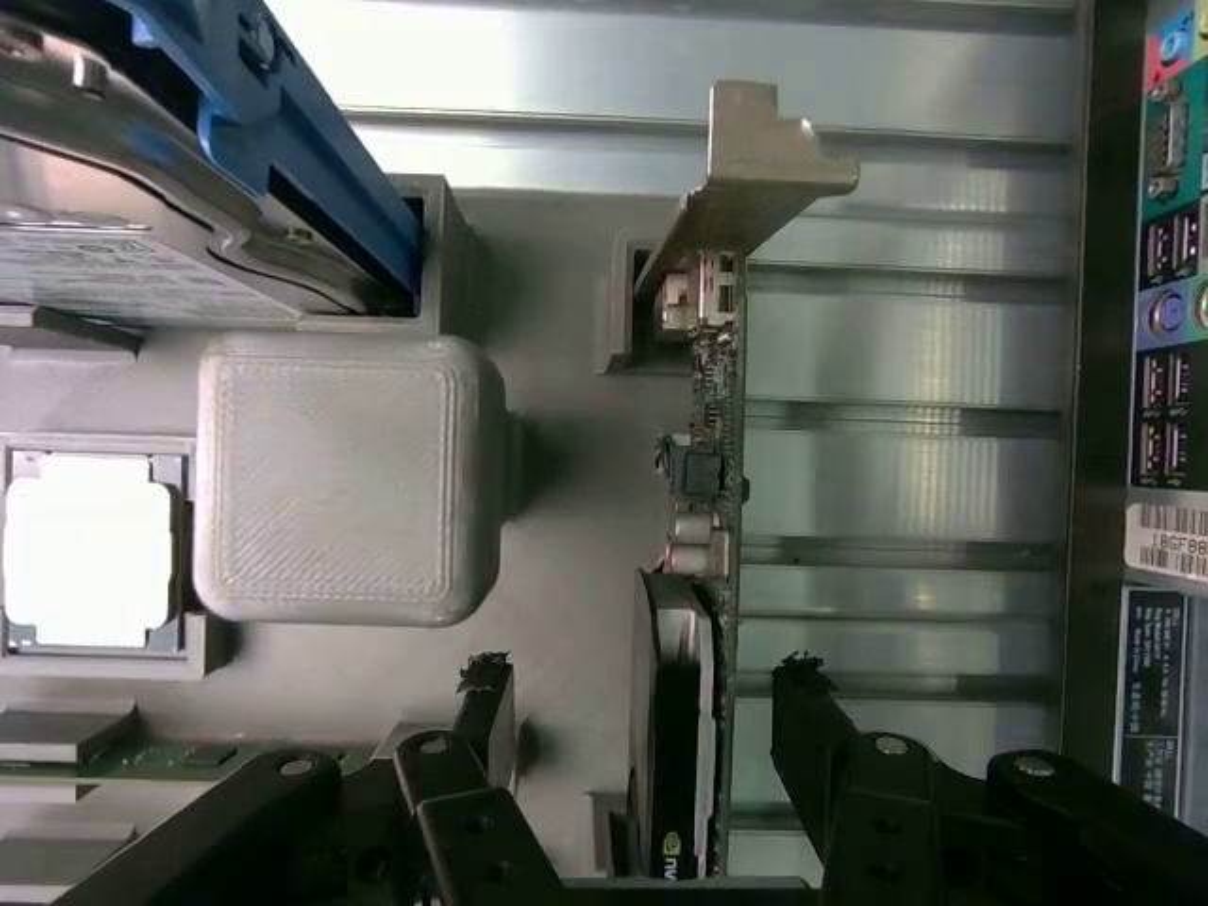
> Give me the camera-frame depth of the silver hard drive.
Estimated at 3.9 inches.
